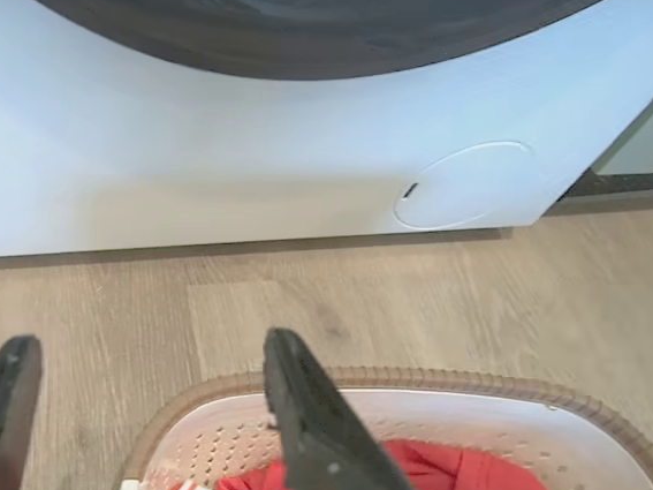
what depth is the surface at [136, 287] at 482 mm
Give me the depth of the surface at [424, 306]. 564 mm
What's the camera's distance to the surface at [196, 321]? 481 mm
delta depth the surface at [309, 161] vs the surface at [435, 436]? 69 mm
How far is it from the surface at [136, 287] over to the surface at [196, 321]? 62 mm
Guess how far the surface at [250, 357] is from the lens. 477 mm
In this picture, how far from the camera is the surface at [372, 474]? 72 mm
